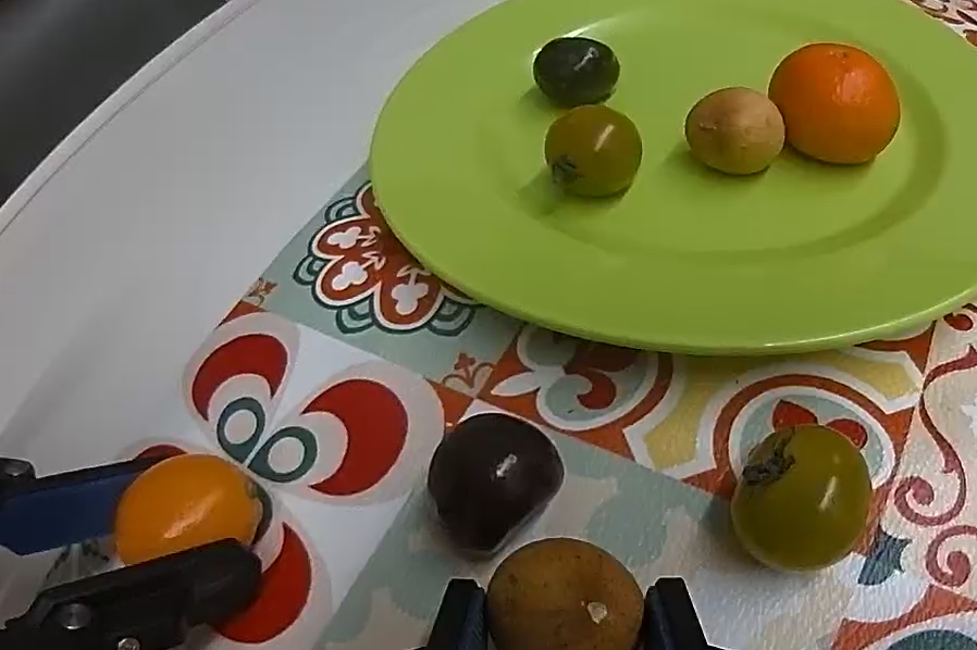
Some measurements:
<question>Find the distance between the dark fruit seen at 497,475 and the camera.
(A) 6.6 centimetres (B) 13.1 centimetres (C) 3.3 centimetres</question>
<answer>B</answer>
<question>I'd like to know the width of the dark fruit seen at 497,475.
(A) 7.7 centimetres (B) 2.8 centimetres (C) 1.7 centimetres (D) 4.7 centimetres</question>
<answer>B</answer>
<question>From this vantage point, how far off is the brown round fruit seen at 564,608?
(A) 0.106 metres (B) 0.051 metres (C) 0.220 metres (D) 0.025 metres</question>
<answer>A</answer>
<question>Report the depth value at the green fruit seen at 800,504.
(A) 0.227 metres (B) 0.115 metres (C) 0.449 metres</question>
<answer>B</answer>
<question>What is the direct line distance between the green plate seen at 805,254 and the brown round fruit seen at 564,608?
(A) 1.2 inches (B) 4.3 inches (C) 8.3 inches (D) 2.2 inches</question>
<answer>B</answer>
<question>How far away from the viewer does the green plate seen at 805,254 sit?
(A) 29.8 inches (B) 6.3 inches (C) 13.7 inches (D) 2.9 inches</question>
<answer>B</answer>
